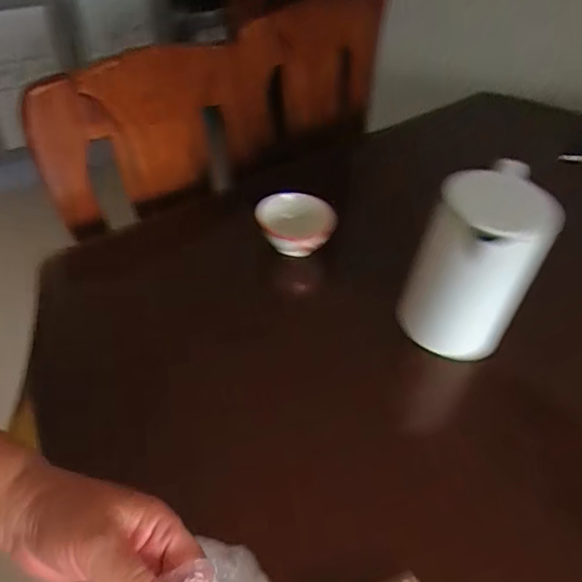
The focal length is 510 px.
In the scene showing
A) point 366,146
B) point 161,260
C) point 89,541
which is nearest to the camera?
point 89,541

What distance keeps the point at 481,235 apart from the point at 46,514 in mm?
512

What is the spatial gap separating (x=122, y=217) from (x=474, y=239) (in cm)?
73.3

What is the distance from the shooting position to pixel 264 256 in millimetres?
1128

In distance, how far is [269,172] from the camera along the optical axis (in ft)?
3.835

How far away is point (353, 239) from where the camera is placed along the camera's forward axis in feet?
5.082

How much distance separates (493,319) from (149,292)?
69.7 centimetres

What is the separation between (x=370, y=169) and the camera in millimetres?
1324

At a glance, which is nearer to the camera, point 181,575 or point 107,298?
point 181,575

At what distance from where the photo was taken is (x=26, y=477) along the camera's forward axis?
0.284m

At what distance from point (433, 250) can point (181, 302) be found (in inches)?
24.10

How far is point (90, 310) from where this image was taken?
110.4 cm

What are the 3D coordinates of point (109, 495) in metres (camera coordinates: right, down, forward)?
(-0.101, 0.113, 0.283)

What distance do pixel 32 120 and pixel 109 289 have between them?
0.352m

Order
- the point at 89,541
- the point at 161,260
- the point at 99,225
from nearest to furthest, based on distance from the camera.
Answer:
the point at 89,541, the point at 99,225, the point at 161,260

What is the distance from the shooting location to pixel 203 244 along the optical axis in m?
1.096

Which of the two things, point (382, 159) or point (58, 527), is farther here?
point (382, 159)

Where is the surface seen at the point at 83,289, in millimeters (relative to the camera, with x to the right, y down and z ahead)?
(-434, -4, 1063)

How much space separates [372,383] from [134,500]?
73.9cm

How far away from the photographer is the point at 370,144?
1.257m

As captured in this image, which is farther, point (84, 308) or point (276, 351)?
point (84, 308)

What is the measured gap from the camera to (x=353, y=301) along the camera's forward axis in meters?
0.912

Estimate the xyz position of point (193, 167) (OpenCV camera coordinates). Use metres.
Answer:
(-0.225, -0.285, 1.175)
